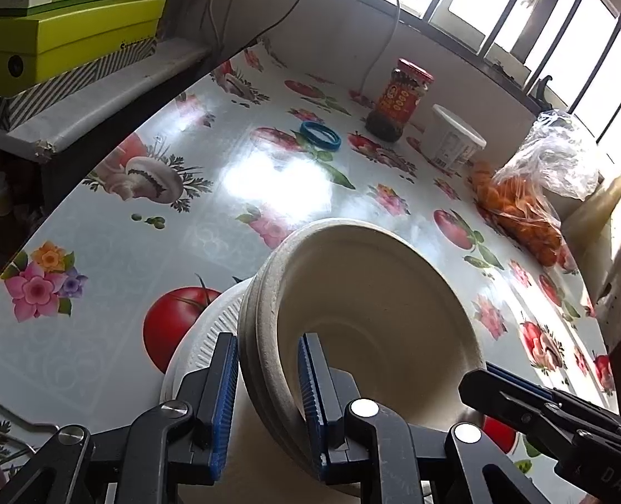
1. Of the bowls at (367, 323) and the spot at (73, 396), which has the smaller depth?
The spot at (73, 396).
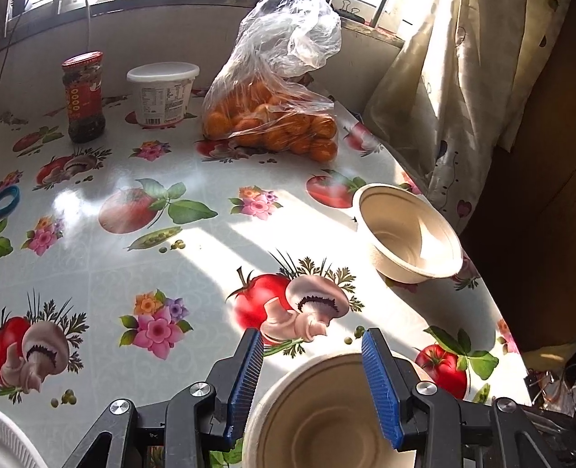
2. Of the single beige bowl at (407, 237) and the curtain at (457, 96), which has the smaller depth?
The single beige bowl.
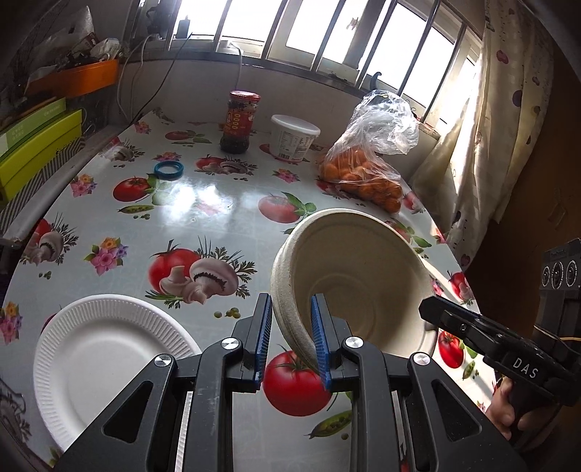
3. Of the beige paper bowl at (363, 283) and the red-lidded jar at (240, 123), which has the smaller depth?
The beige paper bowl.
